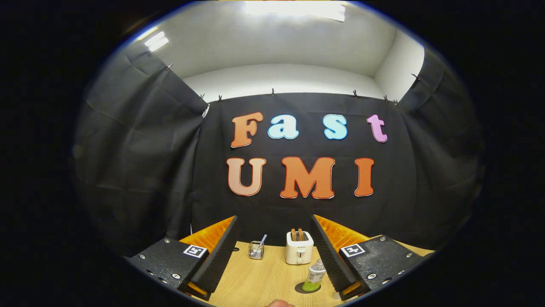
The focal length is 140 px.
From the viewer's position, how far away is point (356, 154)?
849mm

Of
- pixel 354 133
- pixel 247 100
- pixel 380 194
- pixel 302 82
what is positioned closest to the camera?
pixel 380 194

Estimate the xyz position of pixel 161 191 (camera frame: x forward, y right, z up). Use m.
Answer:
(0.655, -0.749, -0.244)

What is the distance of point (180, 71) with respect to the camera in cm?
168.1

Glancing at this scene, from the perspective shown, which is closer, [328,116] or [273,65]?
[328,116]

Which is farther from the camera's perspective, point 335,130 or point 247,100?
point 247,100

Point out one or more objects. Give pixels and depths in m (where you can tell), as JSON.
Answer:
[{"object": "small clear cup", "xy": [256, 250]}, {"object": "white toaster", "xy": [299, 249], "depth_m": 0.467}, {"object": "dark round coaster", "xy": [299, 288]}]

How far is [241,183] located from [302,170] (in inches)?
16.12

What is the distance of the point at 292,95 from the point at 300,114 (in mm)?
289

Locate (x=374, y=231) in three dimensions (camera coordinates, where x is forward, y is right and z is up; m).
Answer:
(0.663, 0.690, -0.583)

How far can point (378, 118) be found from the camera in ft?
3.059

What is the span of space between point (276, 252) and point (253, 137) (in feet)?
2.867

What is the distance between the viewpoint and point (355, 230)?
68.9 centimetres

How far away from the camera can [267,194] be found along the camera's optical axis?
0.840 m

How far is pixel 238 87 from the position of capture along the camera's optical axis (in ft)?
5.549

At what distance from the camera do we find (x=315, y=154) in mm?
880

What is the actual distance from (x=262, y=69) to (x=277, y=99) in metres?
1.294

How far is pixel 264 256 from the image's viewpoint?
522 millimetres
